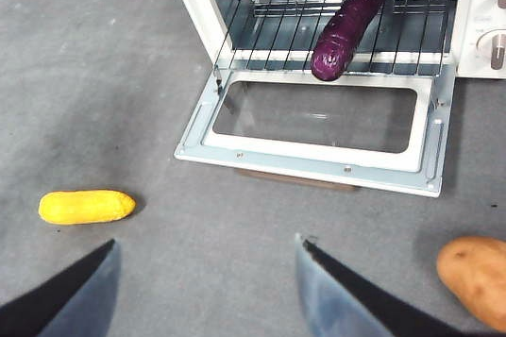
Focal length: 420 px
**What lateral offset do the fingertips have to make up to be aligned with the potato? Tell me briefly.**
Should be 0.214 metres right.

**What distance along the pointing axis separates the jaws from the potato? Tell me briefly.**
0.186 metres.

